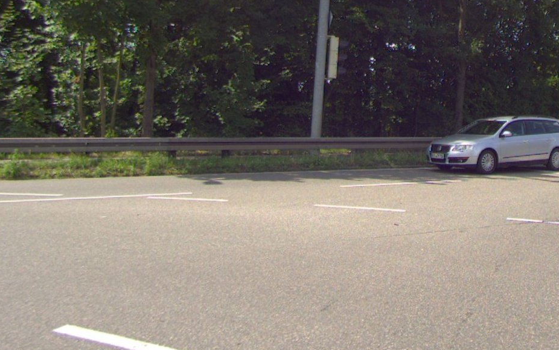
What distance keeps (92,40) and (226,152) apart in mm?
5416

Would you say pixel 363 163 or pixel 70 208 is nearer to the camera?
pixel 70 208

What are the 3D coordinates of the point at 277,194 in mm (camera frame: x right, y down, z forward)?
(-8, 310, 10051)

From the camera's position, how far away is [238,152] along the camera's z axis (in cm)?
1529

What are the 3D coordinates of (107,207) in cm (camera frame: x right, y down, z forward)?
(-238, 42, 883)

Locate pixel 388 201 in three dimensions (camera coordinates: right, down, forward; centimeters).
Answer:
(169, 40, 917)

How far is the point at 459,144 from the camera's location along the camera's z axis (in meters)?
15.3

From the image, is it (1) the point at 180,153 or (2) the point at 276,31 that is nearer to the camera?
(1) the point at 180,153

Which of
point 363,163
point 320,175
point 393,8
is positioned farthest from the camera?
point 393,8

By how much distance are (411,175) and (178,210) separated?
21.0 feet

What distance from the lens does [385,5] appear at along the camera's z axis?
20.1 meters

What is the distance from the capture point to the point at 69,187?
36.9 ft

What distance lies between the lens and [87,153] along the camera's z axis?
663 inches

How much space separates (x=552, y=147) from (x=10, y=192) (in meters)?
13.3

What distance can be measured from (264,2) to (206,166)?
556 cm

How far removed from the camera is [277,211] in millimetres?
8363

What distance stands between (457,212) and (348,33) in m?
16.0

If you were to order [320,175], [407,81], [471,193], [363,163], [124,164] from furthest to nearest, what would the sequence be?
1. [407,81]
2. [363,163]
3. [124,164]
4. [320,175]
5. [471,193]

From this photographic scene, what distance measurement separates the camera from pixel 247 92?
22.6 m

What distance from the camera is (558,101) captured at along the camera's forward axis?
26.5 meters

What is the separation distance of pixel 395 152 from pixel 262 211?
9449 millimetres

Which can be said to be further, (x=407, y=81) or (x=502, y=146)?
(x=407, y=81)

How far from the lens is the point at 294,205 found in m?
8.85
